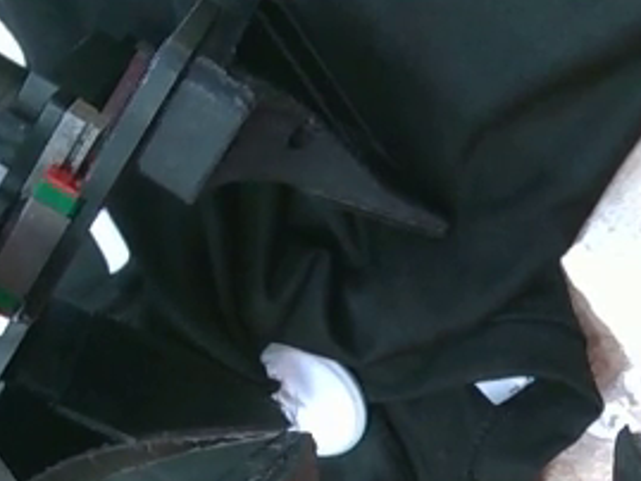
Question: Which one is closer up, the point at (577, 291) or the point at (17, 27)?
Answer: the point at (577, 291)

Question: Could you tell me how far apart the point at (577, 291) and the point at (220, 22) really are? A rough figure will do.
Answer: Just about 126 mm.

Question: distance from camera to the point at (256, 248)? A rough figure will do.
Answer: 285 mm, roughly.

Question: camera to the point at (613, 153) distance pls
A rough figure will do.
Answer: Estimated at 243 mm.

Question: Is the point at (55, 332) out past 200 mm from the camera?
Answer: Yep

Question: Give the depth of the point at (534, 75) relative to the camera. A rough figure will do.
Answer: The depth is 240 mm.

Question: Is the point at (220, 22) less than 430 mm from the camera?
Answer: Yep

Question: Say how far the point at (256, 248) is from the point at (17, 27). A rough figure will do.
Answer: Estimated: 100 mm.

